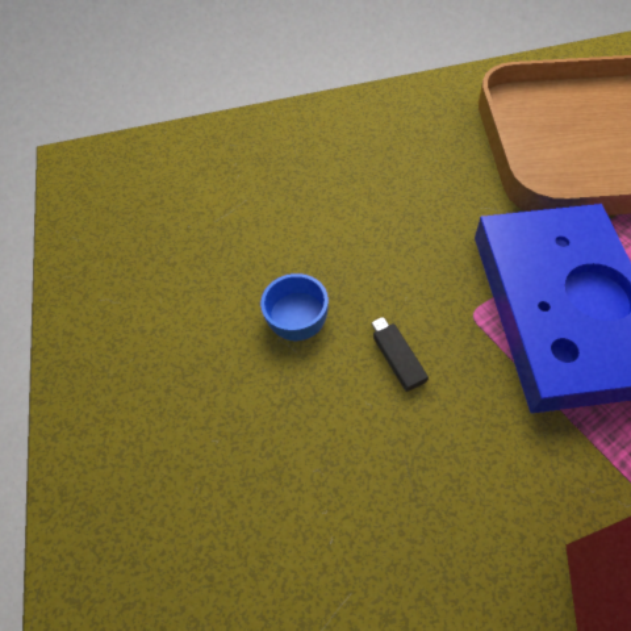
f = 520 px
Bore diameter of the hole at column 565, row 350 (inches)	0.6
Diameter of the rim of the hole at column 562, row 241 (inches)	0.3
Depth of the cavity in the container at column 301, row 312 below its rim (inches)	0.6
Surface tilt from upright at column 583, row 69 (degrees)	0
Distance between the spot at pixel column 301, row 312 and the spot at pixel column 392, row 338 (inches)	2.2
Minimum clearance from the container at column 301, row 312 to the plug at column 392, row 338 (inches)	1.0
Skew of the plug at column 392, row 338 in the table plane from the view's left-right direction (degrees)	65
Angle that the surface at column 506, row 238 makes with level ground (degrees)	0
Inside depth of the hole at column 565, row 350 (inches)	0.4
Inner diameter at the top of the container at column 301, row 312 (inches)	1.3
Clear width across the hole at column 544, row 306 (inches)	0.3
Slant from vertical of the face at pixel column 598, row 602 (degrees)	0
